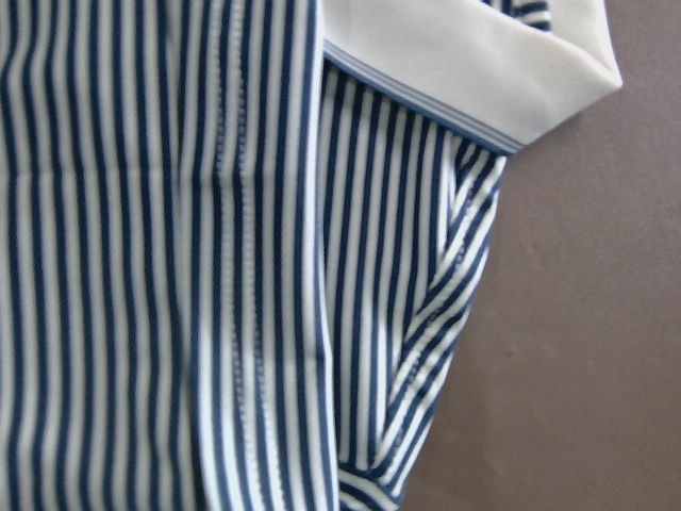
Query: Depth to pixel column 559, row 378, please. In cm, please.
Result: 16.9
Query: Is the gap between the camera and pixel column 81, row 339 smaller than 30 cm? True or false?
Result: true
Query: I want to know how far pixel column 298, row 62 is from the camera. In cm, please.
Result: 14.2
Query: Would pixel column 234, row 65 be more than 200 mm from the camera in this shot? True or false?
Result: false
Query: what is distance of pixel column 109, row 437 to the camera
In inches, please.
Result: 5.7
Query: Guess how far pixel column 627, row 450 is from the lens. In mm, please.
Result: 172
